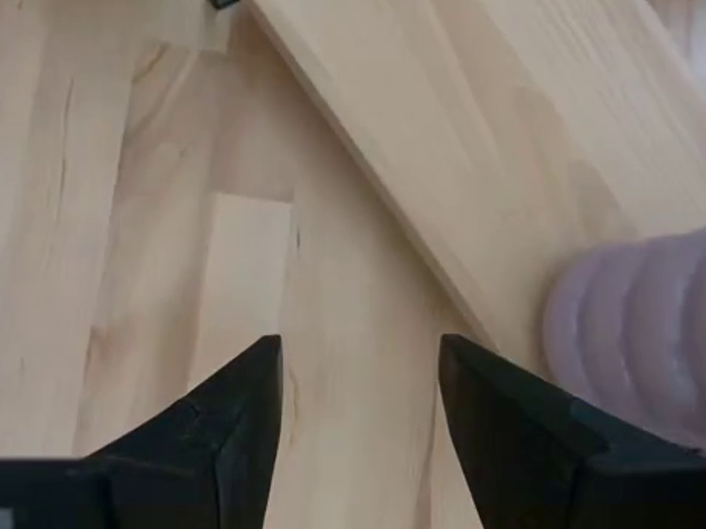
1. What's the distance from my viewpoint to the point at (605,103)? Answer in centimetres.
approx. 27.8 centimetres
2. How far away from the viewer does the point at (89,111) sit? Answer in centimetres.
approx. 24.8 centimetres
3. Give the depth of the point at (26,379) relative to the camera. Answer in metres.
approx. 0.225 metres
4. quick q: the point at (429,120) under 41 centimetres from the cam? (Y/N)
Y
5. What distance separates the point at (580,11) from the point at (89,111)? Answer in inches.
approx. 10.6 inches
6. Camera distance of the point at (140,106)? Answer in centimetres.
approx. 25.5 centimetres
